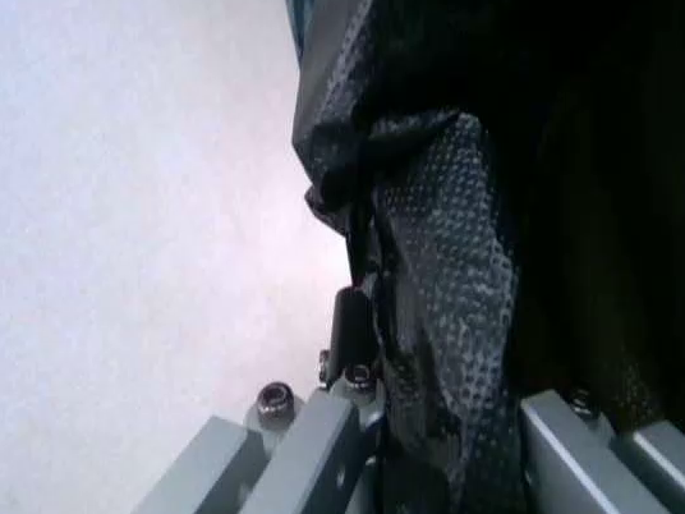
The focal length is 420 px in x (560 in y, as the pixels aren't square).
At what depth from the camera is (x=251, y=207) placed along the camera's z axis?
0.325m

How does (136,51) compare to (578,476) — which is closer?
(578,476)

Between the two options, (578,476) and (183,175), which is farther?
(183,175)

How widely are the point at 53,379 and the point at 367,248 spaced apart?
0.954 ft

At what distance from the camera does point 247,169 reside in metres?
0.317

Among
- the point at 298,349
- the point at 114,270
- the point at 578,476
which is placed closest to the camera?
the point at 578,476

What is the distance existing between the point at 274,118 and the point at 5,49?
0.158 metres

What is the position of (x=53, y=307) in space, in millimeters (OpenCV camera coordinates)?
(-201, 27, 295)

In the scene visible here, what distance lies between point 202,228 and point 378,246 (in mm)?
229

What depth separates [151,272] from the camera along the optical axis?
1.022ft

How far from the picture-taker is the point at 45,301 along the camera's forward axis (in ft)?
0.959

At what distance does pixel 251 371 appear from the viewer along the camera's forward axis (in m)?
0.358

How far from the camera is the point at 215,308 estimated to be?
33.5 centimetres

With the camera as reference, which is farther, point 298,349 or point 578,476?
point 298,349

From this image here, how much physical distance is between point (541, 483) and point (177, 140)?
0.925 feet

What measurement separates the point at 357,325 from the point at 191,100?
223 mm

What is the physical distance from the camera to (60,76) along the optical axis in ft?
0.867

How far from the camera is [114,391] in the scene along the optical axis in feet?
1.062

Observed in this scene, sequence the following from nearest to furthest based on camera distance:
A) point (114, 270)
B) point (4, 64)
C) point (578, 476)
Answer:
point (578, 476) → point (4, 64) → point (114, 270)

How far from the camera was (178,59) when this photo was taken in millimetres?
283

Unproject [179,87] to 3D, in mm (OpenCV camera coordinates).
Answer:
(-109, -85, 287)

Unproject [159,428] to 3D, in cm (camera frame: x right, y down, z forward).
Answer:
(-15.0, 10.6, 34.3)

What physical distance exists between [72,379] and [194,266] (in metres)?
0.108
